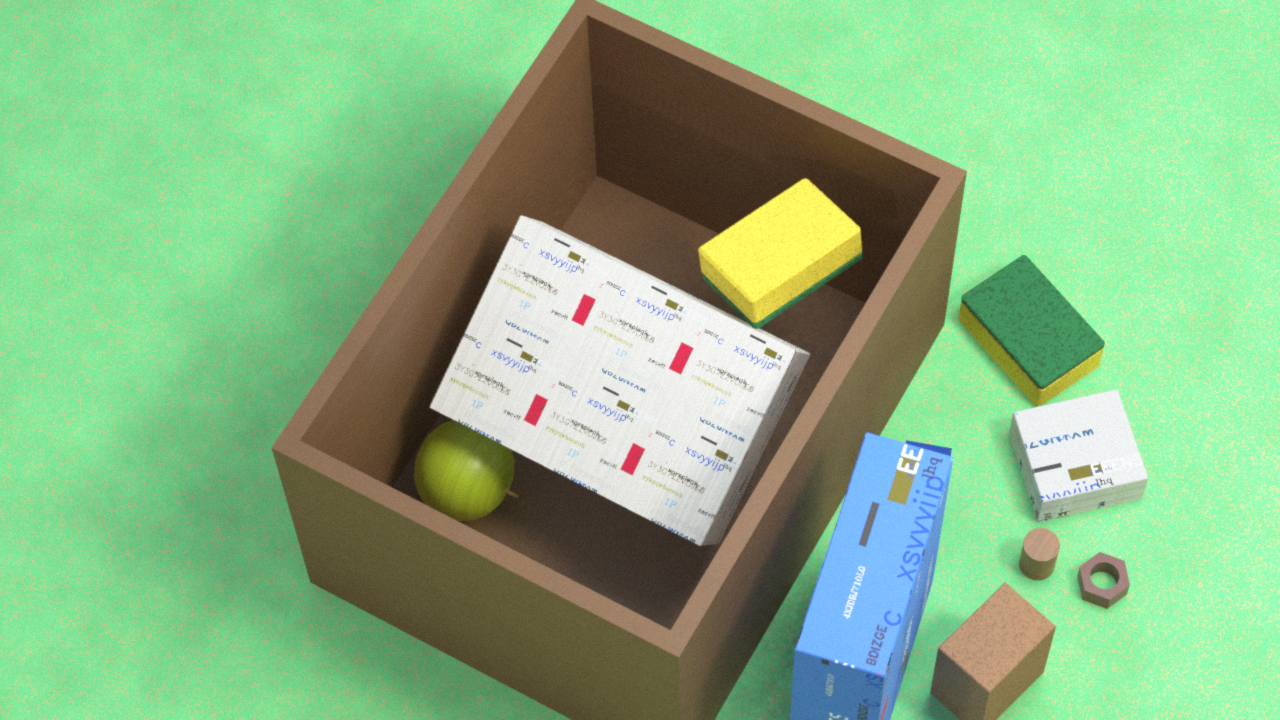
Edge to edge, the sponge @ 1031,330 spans 0.2 ft.
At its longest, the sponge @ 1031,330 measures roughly 0.3 ft.
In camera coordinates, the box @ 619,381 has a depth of 6.8 ft.
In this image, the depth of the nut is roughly 7.1 ft.
